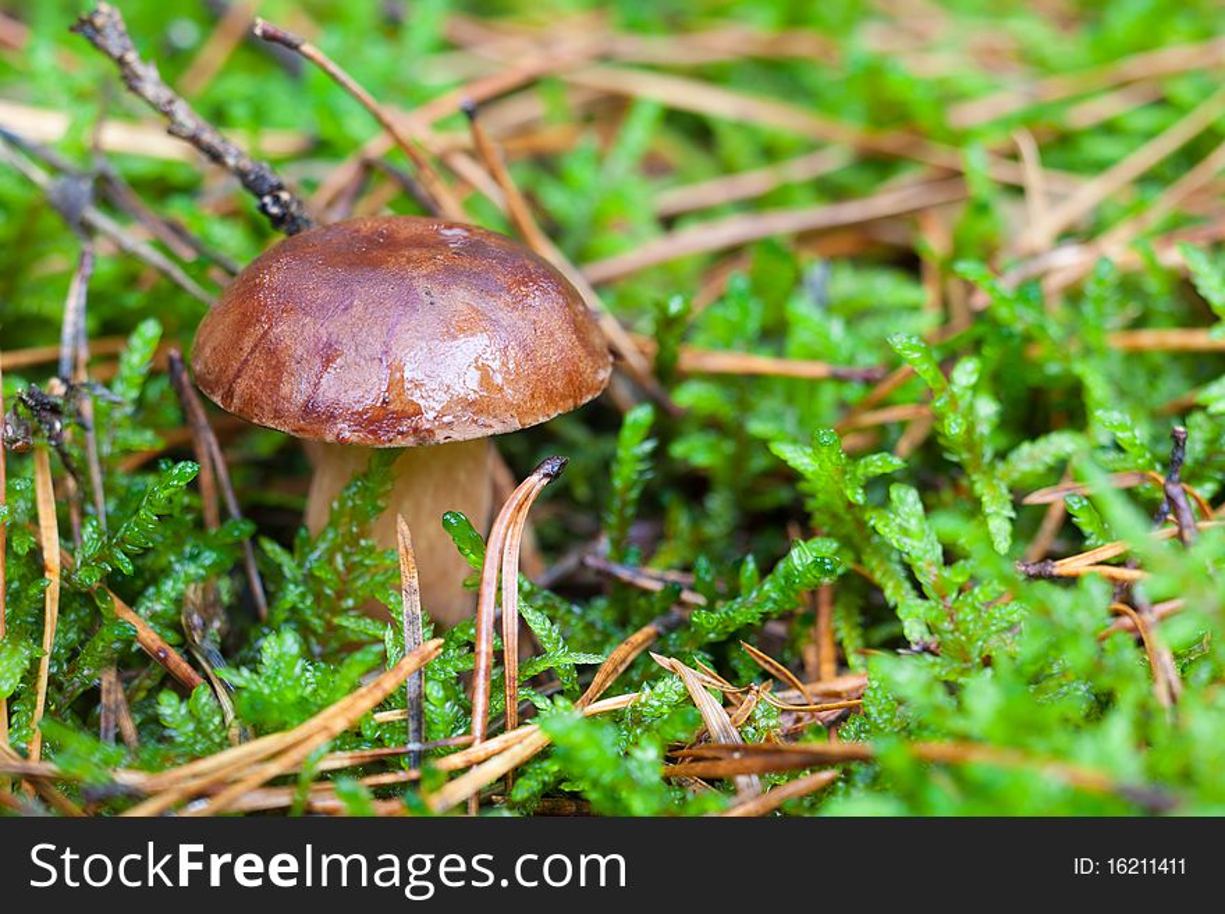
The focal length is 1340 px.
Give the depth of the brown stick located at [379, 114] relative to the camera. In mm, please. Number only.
189
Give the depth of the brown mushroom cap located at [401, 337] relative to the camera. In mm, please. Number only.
143
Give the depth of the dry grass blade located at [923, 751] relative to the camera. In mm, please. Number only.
130
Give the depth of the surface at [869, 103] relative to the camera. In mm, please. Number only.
248
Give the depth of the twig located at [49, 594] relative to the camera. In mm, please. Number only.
154
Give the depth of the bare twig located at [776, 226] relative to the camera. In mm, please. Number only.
232
